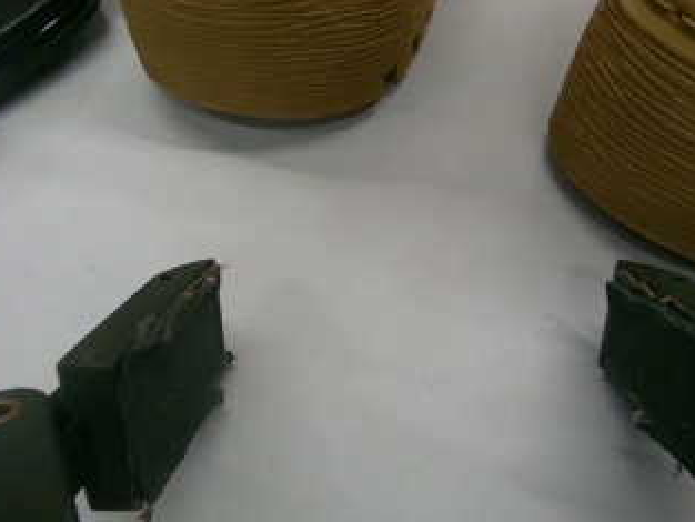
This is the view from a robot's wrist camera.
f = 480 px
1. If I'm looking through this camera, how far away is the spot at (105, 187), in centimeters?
About 13.3 cm.
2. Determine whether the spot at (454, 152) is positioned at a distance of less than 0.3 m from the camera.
Yes
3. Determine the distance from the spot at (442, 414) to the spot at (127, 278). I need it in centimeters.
Roughly 7.9 cm in a straight line.
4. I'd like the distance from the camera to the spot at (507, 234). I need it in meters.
It's 0.121 m away.
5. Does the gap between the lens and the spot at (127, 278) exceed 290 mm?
No
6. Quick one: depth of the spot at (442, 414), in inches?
Around 3.8 in.
